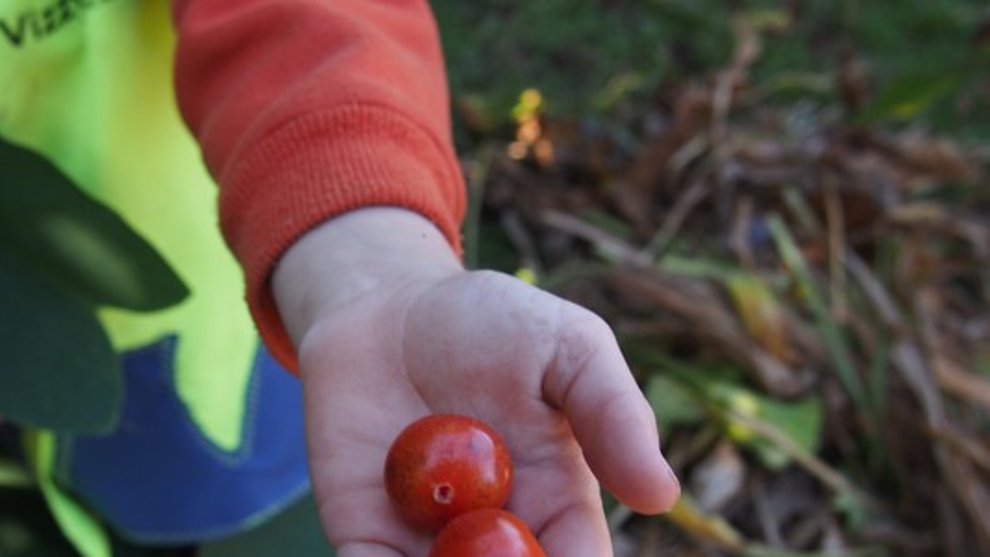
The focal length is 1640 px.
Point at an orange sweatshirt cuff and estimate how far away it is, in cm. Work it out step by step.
Location: (330, 189)
Edge pixels: (232, 247), (428, 134)
Span in pixels = √((428 − 232)² + (247 − 134)²) = 226 px
Real span ≈ 4.9 cm
Depth = focal length × real span ÷ span in pixels = 1640 × 4.9 ÷ 226 = 35.6 cm
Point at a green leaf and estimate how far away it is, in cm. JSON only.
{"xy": [39, 213], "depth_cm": 37.7}
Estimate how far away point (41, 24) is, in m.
0.39
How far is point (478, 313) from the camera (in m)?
0.33
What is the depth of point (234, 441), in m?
0.46
